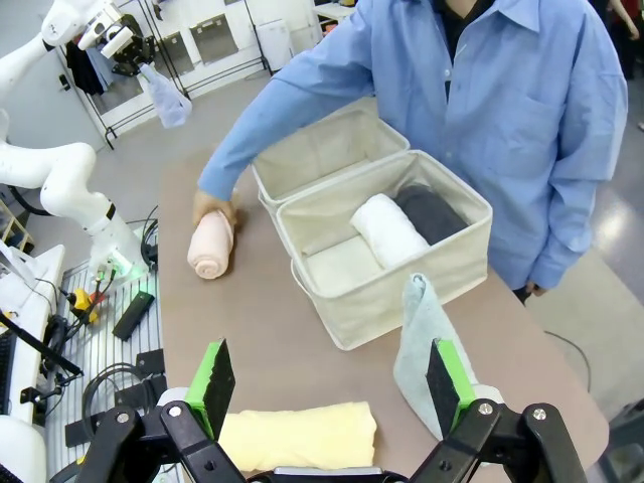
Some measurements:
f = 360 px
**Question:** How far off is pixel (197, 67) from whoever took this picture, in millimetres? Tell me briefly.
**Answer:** The distance from the camera to pixel (197, 67) is 3727 mm.

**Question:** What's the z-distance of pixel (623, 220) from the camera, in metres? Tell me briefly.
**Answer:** The estimated depth of pixel (623, 220) from the camera is 1.566 m.

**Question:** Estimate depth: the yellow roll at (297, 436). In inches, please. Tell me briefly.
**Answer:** In this image, the depth of the yellow roll at (297, 436) is roughly 16.0 in.

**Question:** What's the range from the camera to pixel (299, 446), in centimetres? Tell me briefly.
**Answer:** Pixel (299, 446) sits 40.0 cm from the camera.

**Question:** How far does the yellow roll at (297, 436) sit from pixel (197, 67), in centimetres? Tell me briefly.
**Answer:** Between pixel (197, 67) and the yellow roll at (297, 436), the distance is 431.0 cm.

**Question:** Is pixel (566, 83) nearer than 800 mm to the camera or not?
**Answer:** yes

